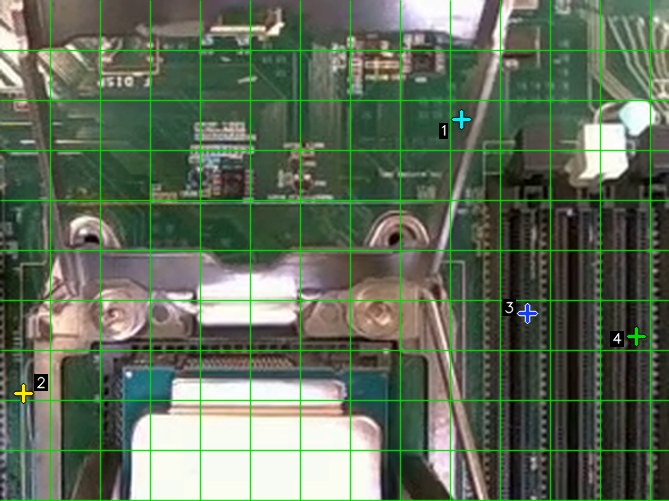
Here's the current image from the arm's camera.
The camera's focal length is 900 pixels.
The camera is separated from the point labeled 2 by 0.155 m.
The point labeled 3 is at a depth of 0.167 m.
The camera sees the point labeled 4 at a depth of 0.169 m.
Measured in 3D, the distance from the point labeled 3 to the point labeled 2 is 0.091 m.
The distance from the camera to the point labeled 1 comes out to 0.166 m.
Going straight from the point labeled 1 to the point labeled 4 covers 0.049 m.
